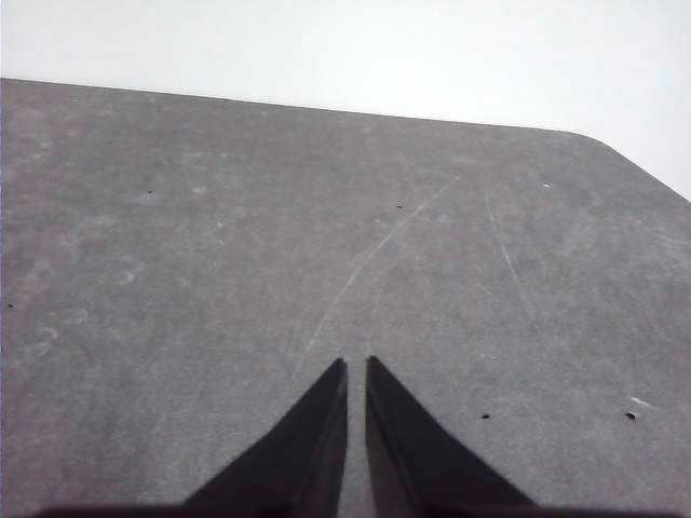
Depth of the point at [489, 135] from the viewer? Estimated at 70.9 centimeters.
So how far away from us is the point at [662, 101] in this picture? Somewhere near 72.7 centimeters.
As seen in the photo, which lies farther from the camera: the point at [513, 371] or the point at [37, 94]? The point at [37, 94] is further.
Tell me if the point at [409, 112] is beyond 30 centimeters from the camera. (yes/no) yes
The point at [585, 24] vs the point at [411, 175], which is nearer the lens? The point at [411, 175] is in front.
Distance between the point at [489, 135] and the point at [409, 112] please Estimated: 12.1 centimeters.
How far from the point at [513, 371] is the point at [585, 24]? That's roughly 57.5 centimeters.
